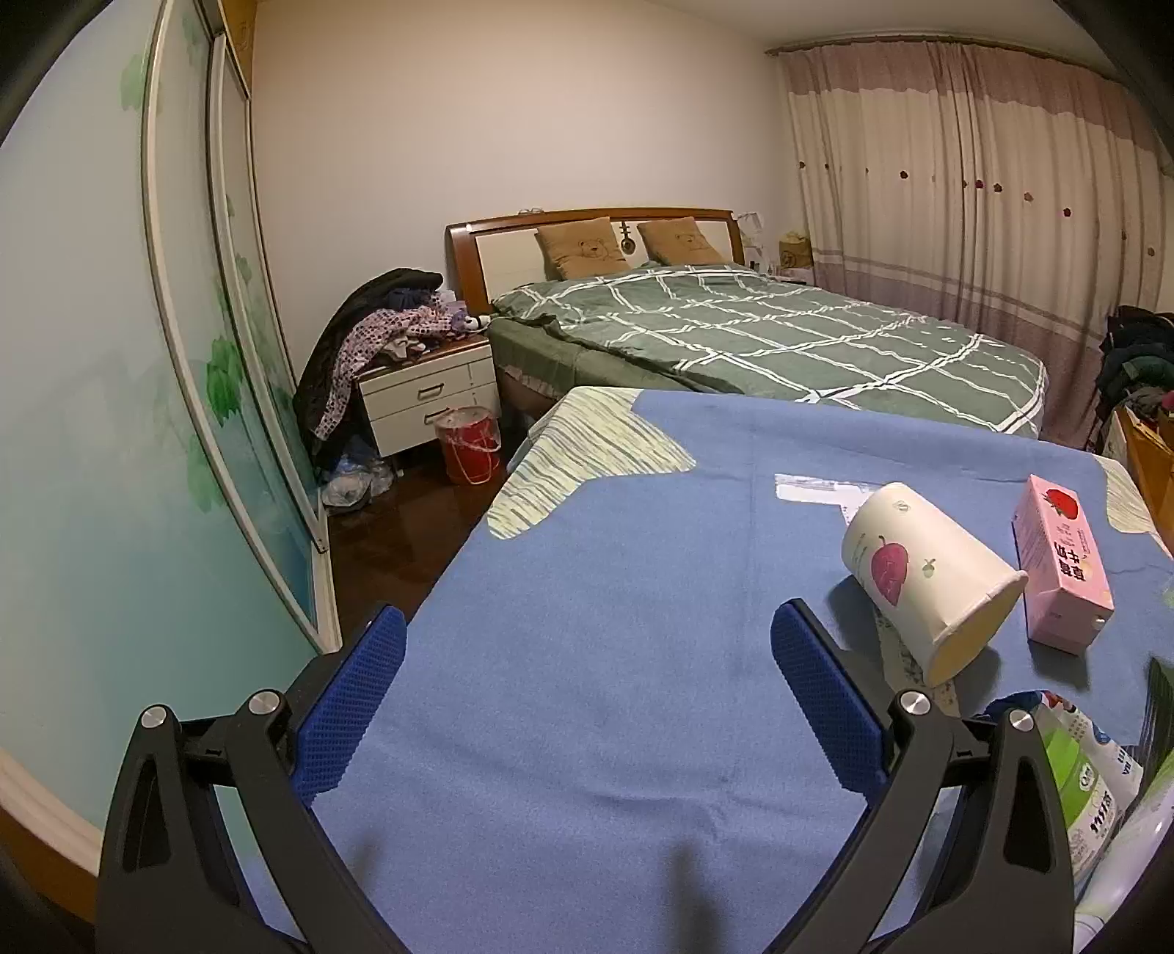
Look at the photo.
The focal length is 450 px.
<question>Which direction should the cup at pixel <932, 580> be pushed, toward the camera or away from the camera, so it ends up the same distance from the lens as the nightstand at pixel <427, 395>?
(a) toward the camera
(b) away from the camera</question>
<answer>b</answer>
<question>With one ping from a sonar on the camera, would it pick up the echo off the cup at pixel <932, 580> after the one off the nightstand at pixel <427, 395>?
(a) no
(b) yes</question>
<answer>a</answer>
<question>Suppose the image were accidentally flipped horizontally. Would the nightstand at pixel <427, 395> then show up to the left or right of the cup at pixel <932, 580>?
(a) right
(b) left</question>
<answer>a</answer>
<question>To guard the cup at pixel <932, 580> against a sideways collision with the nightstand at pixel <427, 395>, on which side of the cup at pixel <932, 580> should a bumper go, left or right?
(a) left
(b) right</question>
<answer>a</answer>
